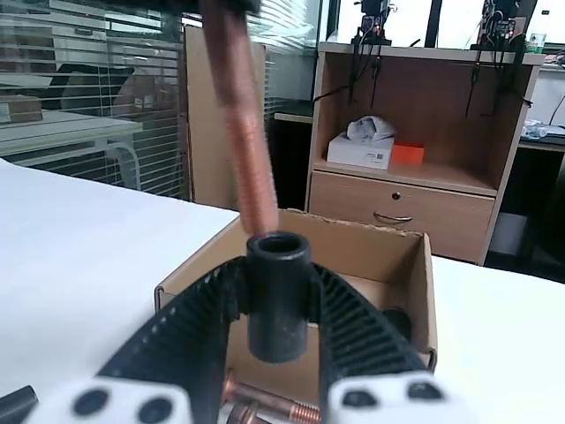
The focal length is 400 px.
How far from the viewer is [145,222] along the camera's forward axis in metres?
0.41

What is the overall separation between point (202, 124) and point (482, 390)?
0.83m

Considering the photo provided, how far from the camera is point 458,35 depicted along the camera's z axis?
123.3cm

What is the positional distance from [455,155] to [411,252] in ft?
2.83

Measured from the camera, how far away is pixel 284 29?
4.518 feet

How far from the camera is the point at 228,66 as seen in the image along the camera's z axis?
85 mm

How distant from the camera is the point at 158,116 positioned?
3.364 feet

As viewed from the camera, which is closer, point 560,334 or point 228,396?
point 228,396

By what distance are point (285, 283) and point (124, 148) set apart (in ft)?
3.04

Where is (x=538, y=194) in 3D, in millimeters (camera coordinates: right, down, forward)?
(790, -37, 1226)

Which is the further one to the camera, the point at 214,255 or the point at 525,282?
the point at 525,282

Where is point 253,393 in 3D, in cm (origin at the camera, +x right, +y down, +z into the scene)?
(-1.3, 9.4, 20.3)

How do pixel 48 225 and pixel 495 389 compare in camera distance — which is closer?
pixel 495 389

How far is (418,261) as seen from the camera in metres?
0.29

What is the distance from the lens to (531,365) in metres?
0.25

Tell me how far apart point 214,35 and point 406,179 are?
884 mm

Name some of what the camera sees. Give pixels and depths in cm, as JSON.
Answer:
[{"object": "box", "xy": [371, 243], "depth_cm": 31.4}, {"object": "black sleeve", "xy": [278, 296], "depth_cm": 11.8}]

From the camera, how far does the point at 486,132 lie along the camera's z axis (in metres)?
1.02
